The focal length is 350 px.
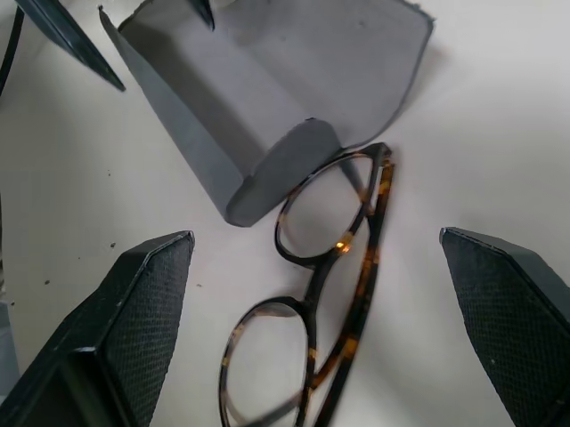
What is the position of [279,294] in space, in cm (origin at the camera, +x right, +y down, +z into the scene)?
(-0.1, 3.3, 13.9)

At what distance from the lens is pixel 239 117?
184mm

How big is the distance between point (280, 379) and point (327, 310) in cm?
3.0

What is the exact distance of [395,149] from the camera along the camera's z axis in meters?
0.15

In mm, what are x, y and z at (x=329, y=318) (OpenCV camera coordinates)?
(18, 39, 129)

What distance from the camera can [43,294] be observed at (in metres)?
0.17

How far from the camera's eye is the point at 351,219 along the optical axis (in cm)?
14.3

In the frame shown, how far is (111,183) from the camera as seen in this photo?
0.617 feet

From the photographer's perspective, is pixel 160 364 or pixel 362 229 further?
pixel 362 229

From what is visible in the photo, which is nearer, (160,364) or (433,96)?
(160,364)

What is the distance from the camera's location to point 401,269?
0.13m

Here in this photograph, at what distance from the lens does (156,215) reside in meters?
0.17

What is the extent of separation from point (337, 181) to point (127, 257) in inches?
3.93

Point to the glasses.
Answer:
(370, 239)

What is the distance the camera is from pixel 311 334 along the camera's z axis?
128 mm

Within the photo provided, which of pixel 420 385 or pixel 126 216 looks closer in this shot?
pixel 420 385

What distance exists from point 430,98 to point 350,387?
12.3 centimetres

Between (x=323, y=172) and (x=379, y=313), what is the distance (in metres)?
0.06
